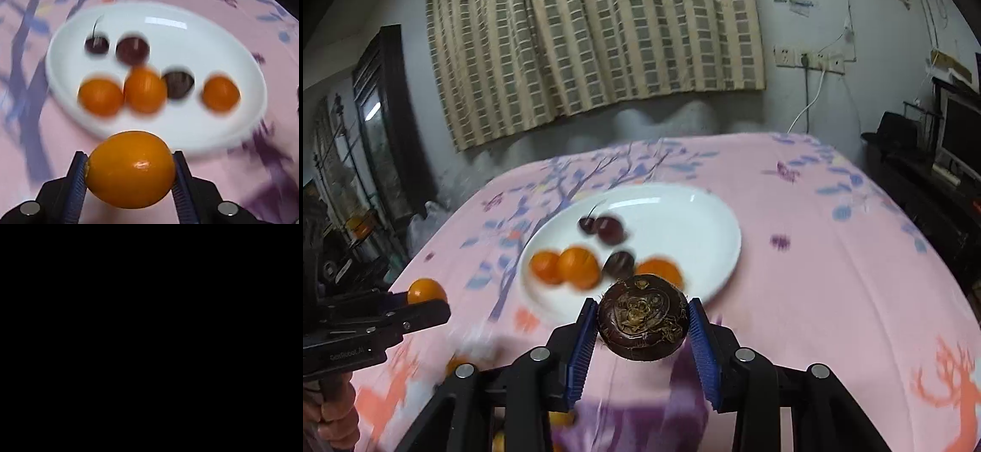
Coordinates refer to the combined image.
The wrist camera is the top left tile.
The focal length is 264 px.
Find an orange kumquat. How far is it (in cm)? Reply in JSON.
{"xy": [130, 169], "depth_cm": 10.3}
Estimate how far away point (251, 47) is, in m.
0.393
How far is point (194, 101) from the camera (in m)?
0.287
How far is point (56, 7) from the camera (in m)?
0.380
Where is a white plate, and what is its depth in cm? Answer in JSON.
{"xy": [216, 130], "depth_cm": 26.2}
